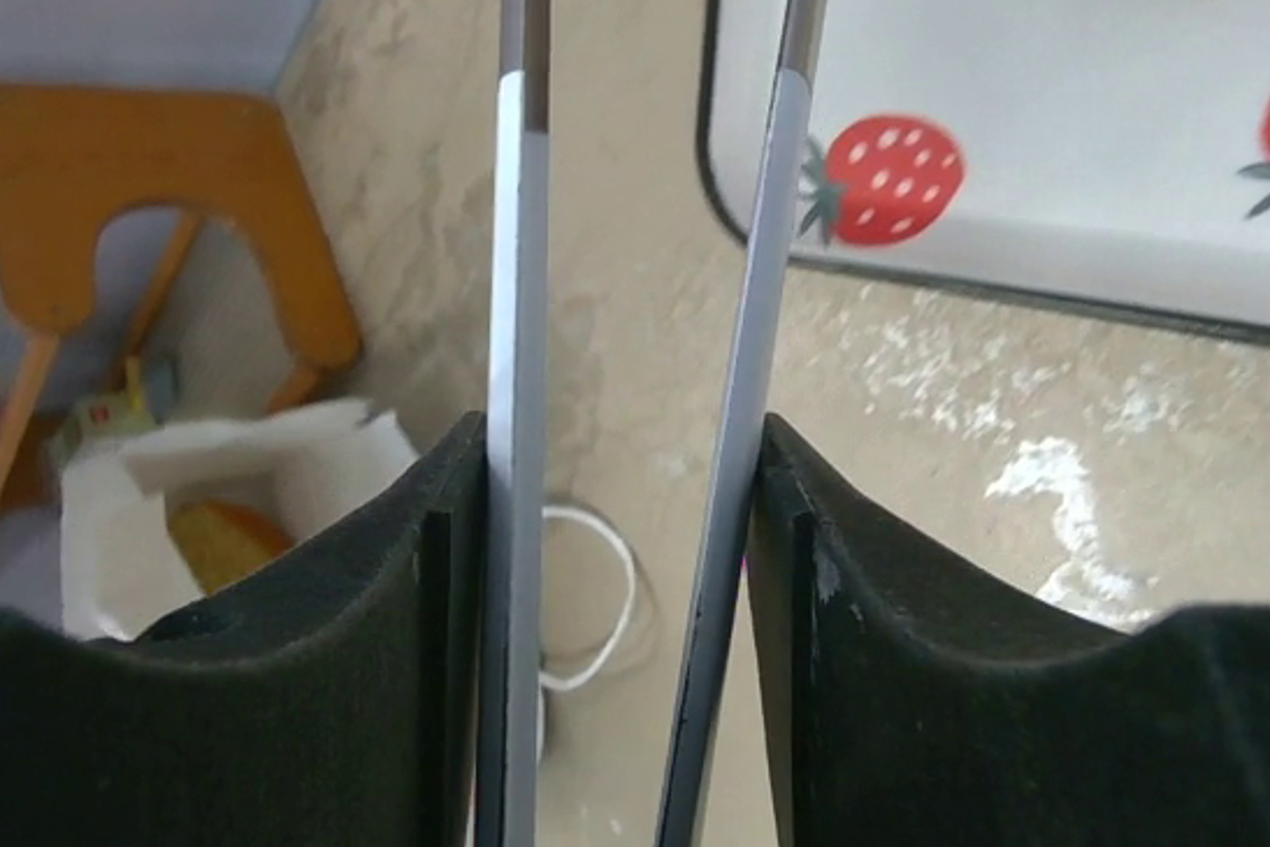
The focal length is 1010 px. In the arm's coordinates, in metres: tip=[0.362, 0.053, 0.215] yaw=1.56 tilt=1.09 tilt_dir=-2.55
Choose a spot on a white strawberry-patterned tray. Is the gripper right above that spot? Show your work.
White strawberry-patterned tray: pixel (1247, 138)
Where the gripper would land: (1140, 343)
Error right in the image ≈ 0.026 m
Error up in the image ≈ 0.055 m
Image right, in the arm's axes = (cos(yaw), sin(yaw)) = (cos(1.56), sin(1.56)) = (0.011, 1.000)
Image up, in the arm's axes = (-sin(yaw), cos(yaw)) = (-1.000, 0.011)
Move = error right × image right + error up × image up = 0.026 × (0.011, 1.000) + 0.055 × (-1.000, 0.011) = (-0.055, 0.027) m
New position = tip + move = (0.362, 0.053) + (-0.055, 0.027) = (0.307, 0.080) m
Length of the move = √((-0.055)² + 0.027²) = 0.061 m
Lined up (within 0.02 m)? 0.061 ≥ 0.02, so no
